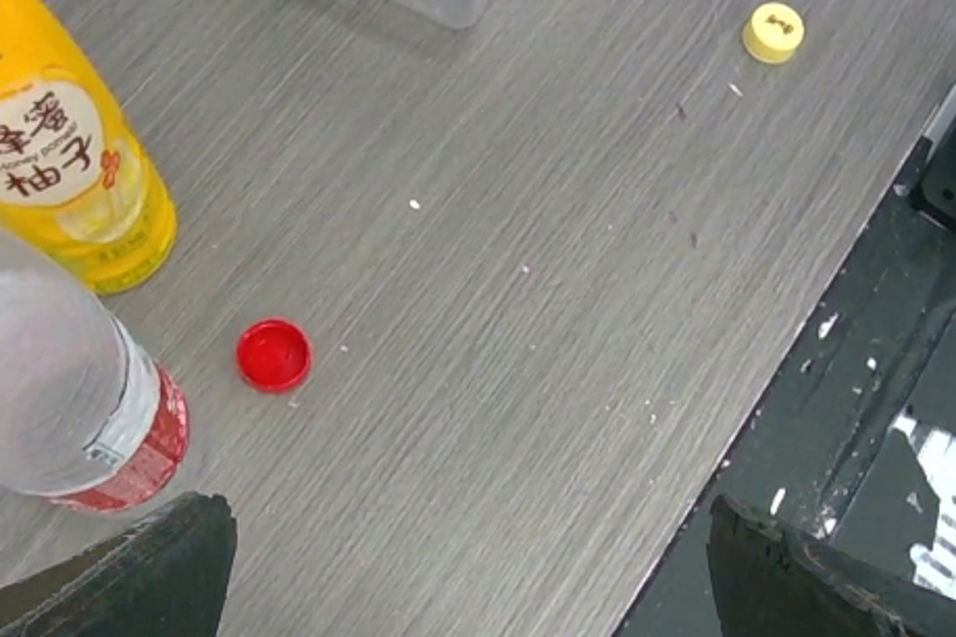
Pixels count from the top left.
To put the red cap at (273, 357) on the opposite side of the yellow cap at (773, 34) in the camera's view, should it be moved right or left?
right
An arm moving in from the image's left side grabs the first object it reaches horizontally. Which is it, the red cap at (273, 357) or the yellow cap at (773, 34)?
the red cap
